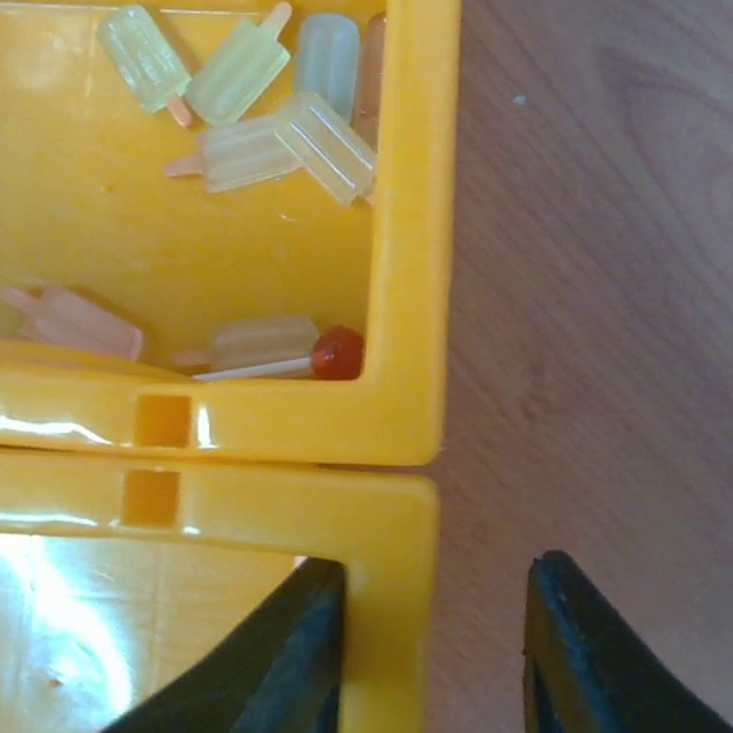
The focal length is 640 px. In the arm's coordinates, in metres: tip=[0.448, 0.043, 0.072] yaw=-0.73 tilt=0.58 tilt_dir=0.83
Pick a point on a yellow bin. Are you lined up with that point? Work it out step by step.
Yellow bin: pixel (42, 187)
Spot straight below the gripper: (445, 585)
Offset right in the image ≈ -0.104 m
Offset up in the image ≈ 0.085 m
Image right, in the arm's axes = (cos(yaw), sin(yaw)) = (cos(-0.73), sin(-0.73)) = (0.745, -0.667)
Image up, in the arm's axes = (-sin(yaw), cos(yaw)) = (0.667, 0.745)
Move = offset right × image right + offset up × image up = -0.104 × (0.745, -0.667) + 0.085 × (0.667, 0.745) = (-0.021, 0.133) m
Target = tip + move = (0.448, 0.043) + (-0.021, 0.133) = (0.427, 0.176) m
Distance to move = √((-0.021)² + 0.133²) = 0.135 m
Lined up (within 0.02 m)? 0.135 ≥ 0.02, so no
